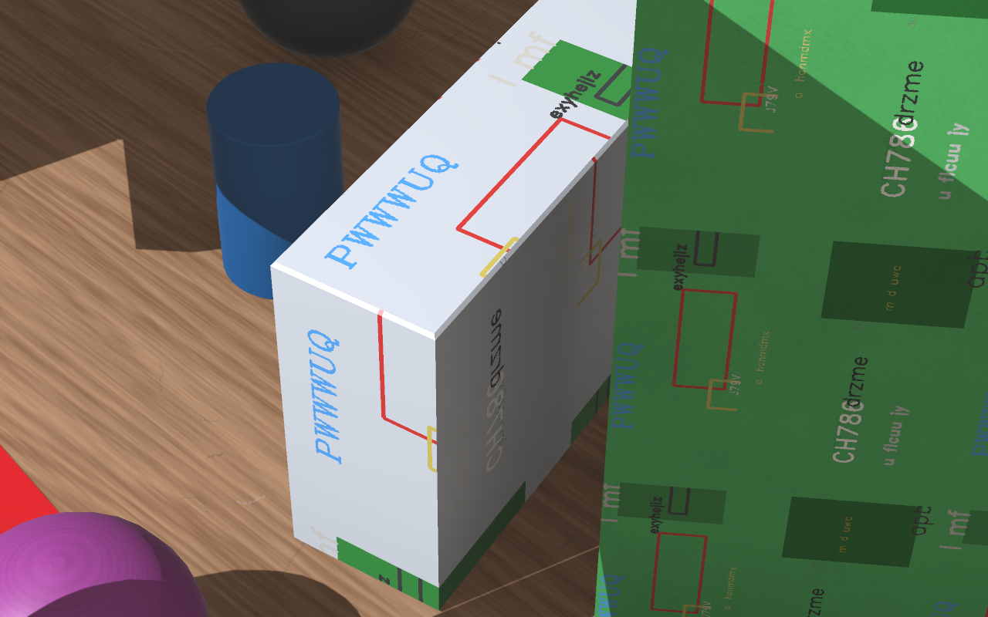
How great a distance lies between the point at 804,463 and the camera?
442 mm

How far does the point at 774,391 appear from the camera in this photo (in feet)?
1.40

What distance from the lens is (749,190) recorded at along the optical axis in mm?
392

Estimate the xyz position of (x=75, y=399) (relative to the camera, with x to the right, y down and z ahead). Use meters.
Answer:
(-0.105, 0.023, 0.541)

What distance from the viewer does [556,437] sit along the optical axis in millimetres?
519

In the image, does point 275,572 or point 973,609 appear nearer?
point 973,609

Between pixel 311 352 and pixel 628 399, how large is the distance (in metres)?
0.07

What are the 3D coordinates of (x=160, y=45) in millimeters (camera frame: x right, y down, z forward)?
(-99, -78, 643)

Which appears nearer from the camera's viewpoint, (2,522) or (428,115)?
(428,115)

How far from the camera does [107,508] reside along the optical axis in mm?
515

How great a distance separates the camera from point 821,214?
1.293 ft

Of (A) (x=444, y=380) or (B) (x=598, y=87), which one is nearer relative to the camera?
(A) (x=444, y=380)

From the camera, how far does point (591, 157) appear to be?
0.47 metres

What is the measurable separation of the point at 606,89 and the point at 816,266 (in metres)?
0.10

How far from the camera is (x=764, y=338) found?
1.370 feet

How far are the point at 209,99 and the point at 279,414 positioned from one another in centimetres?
8.1

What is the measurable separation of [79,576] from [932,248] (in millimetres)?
178
